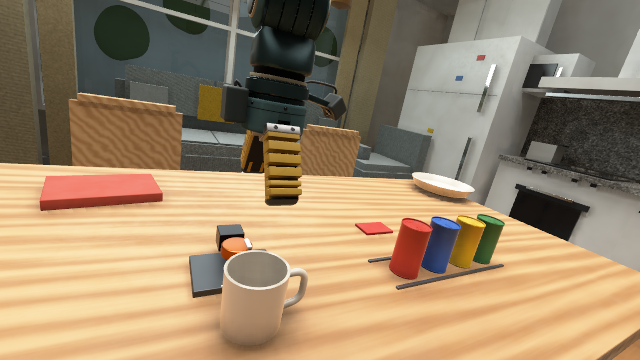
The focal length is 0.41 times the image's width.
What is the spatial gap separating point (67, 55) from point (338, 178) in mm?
2755

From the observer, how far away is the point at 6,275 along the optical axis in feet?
1.293

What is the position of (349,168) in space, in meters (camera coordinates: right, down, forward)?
(0.201, -0.078, 1.898)

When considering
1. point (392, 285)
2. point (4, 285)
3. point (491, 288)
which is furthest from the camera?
point (491, 288)

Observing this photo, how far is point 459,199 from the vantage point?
127.1cm

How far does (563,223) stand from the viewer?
2317 millimetres

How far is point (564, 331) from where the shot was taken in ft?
1.636

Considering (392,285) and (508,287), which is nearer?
(392,285)

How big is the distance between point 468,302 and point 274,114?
0.509 metres

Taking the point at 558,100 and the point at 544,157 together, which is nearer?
the point at 544,157

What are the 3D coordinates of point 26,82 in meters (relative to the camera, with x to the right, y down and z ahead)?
(-2.438, -0.810, 2.316)

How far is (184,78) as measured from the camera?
2.699 meters

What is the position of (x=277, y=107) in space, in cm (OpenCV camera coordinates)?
(-4.3, -7.3, 28.1)

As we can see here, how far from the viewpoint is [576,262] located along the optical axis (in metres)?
0.812

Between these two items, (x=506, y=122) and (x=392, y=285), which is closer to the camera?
(x=392, y=285)

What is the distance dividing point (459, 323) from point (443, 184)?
3.451 feet

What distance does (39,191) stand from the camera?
0.642 meters

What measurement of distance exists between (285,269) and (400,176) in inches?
119.65

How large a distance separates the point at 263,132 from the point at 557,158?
332.2cm

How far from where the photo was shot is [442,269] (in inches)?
24.05

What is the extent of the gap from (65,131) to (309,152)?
243.7 centimetres

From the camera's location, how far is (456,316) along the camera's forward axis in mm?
485

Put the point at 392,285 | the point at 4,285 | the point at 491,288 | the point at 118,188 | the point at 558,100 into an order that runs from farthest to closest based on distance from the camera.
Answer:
1. the point at 558,100
2. the point at 118,188
3. the point at 491,288
4. the point at 392,285
5. the point at 4,285
